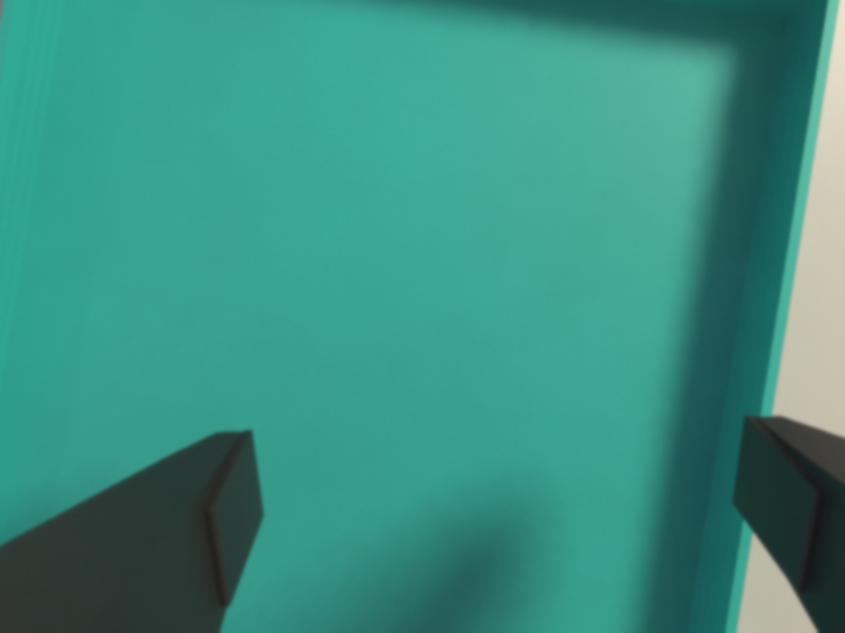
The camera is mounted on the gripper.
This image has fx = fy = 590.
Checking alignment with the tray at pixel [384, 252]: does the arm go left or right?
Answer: Left, that's it.
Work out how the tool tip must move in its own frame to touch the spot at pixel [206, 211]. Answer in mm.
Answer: Travel 65 millimetres left, 34 millimetres up and 51 millimetres forward.
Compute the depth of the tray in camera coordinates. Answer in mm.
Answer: About 140 millimetres from the camera.
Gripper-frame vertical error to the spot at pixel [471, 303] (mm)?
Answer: Jog 13 millimetres up.
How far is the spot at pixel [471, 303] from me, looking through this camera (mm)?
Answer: About 140 millimetres.
